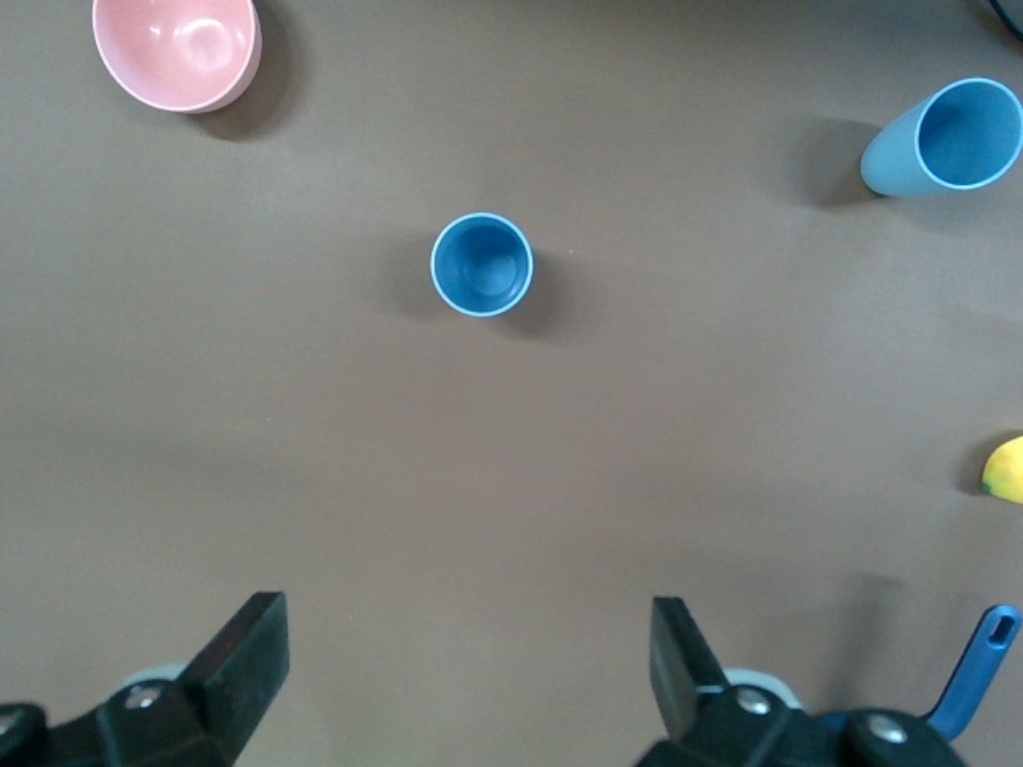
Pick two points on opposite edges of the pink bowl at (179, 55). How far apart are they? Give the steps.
Actual size ≈ 13.1 cm
Opposite edges: (101, 56), (259, 56)
Size in the image = 259 - 101 = 158 px
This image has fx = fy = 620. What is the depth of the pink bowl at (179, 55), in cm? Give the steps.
Depth = focal length × actual size / size in the image = 620 × 13.1 / 158 = 51.4 cm
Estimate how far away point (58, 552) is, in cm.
64.1
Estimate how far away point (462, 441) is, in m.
0.608
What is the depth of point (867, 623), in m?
0.621
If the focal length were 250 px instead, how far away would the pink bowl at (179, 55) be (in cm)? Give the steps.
Depth = focal length × actual size / size in the image = 250 × 13.1 / 158 = 20.7 cm
